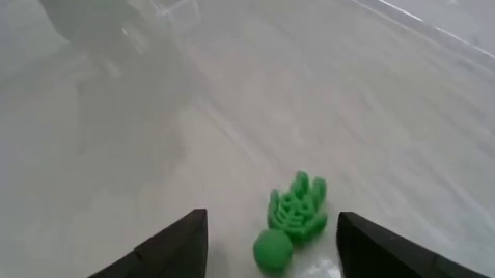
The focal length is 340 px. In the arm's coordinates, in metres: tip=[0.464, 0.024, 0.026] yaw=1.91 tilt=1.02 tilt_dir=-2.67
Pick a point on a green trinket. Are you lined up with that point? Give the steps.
Green trinket: at (292, 218)
Going straight down, the gripper lands at: (277, 235)
Offset right in the picture ≈ 0.005 m
Offset up in the picture ≈ 0.005 m
Picture right, in the arm's axes = (cos(yaw), sin(yaw)) = (cos(1.91), sin(1.91)) = (-0.333, 0.943)
Picture up, in the arm's axes = (-sin(yaw), cos(yaw)) = (-0.943, -0.333)
Move = offset right × picture right + offset up × picture up = 0.005 × (-0.333, 0.943) + 0.005 × (-0.943, -0.333) = (-0.006, 0.003) m
New position = tip + move = (0.464, 0.024) + (-0.006, 0.003) = (0.458, 0.027) m
Length of the move = √((-0.006)² + 0.003²) = 0.007 m
Lined up (within 0.02 m)? 0.007 < 0.02, so yes
